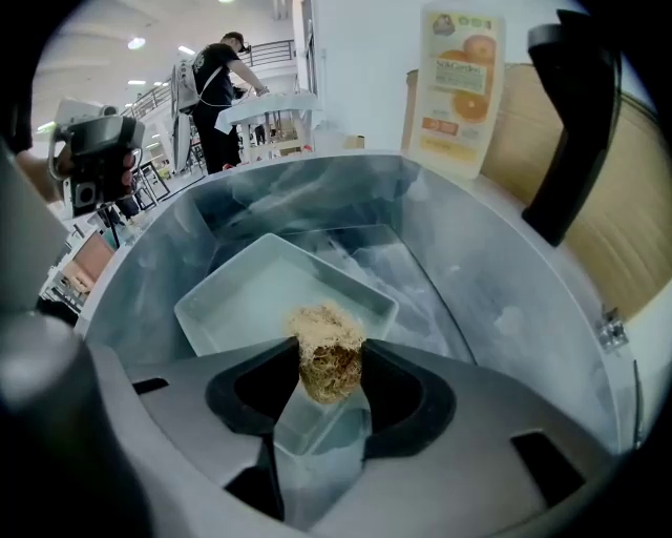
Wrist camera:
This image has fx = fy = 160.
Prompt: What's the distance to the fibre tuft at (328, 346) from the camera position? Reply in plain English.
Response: Roughly 8.4 centimeters.

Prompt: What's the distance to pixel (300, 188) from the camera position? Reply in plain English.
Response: Roughly 22.6 centimeters.

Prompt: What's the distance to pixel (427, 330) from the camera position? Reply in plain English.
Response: Roughly 16.5 centimeters.

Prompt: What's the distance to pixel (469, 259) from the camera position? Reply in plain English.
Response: Roughly 13.5 centimeters.

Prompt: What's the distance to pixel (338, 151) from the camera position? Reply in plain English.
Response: Roughly 21.6 centimeters.

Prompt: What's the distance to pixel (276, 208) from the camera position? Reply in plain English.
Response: Roughly 24.1 centimeters.

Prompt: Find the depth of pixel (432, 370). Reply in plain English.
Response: About 4.8 centimeters from the camera.

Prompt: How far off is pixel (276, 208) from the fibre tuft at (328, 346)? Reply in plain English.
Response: My estimate is 22.6 centimeters.

